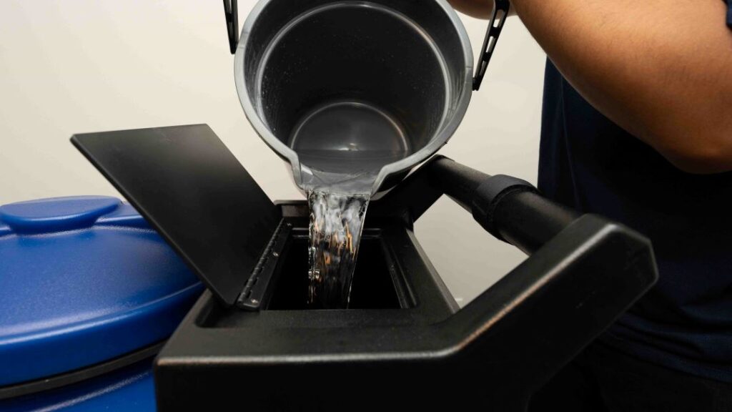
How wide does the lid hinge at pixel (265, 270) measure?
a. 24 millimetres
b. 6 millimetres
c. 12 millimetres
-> a
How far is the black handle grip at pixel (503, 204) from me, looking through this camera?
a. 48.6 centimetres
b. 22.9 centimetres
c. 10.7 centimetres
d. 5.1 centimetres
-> a
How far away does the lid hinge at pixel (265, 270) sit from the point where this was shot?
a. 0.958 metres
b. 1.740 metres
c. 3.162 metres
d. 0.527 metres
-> d
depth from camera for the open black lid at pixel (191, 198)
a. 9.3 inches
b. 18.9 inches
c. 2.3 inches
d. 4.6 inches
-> b
